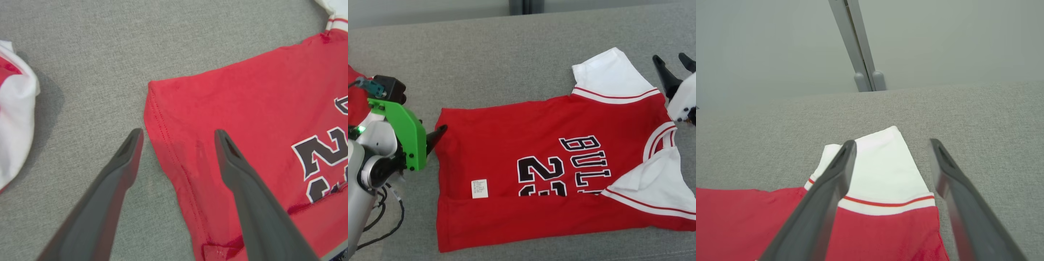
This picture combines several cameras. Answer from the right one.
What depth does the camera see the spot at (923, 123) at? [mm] Around 280 millimeters
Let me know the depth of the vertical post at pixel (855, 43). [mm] Around 570 millimeters
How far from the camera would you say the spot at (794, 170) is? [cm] Around 27.6 centimeters
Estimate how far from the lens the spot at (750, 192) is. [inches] Around 10.4 inches
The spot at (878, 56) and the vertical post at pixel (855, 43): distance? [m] Around 0.082 meters
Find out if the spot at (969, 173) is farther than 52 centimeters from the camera No
